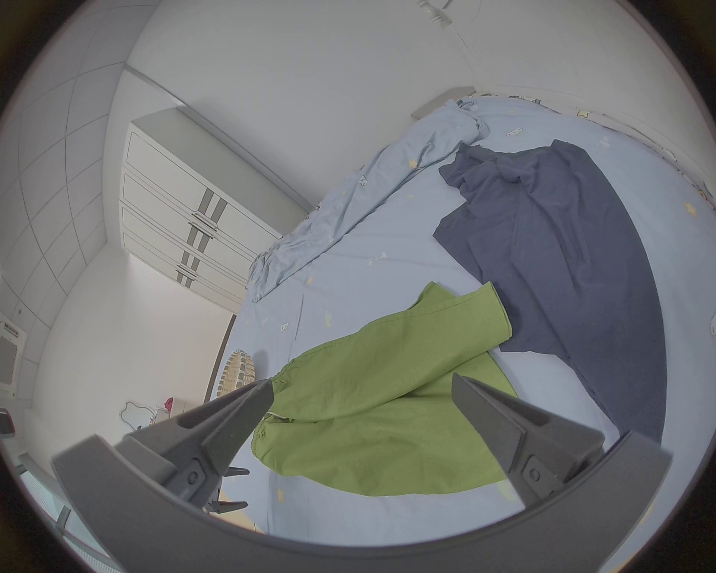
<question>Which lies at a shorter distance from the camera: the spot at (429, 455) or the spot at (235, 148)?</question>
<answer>spot at (429, 455)</answer>
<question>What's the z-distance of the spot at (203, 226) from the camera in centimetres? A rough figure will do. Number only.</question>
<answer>123</answer>
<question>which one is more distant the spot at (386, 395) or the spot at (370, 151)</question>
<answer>spot at (370, 151)</answer>
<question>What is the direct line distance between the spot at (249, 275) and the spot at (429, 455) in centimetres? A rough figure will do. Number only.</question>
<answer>133</answer>
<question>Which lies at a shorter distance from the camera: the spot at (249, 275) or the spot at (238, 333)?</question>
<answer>spot at (238, 333)</answer>
